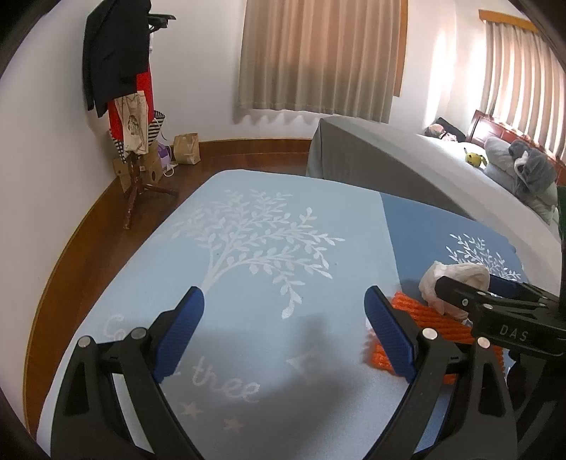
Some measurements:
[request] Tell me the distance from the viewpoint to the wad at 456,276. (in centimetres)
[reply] 13.9 cm.
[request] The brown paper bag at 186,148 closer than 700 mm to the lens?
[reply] Nope.
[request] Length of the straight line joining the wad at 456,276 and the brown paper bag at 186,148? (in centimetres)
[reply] 191.1 cm.
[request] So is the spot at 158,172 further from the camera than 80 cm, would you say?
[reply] Yep.
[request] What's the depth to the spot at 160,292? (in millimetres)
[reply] 162 mm.
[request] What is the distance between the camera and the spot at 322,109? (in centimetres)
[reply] 173.4 cm.
